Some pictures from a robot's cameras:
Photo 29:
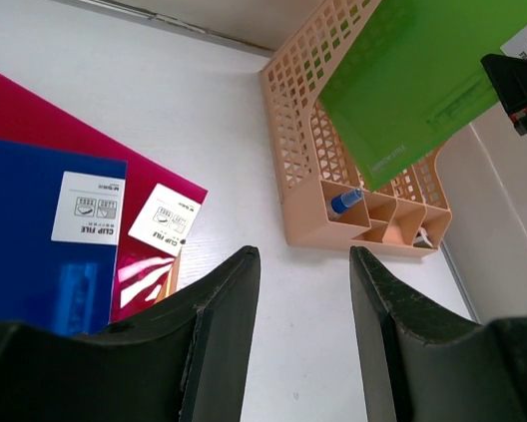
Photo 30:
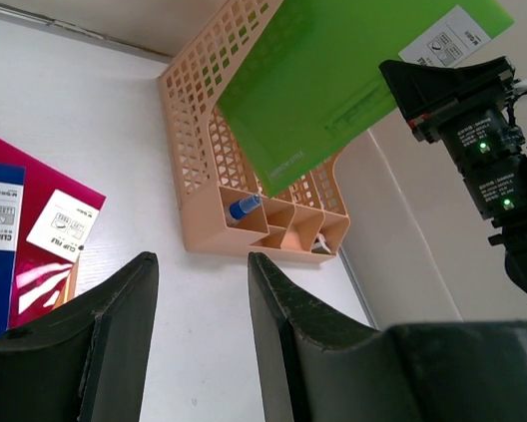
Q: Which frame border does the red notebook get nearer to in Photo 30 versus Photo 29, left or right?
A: left
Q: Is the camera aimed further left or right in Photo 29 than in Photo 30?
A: left
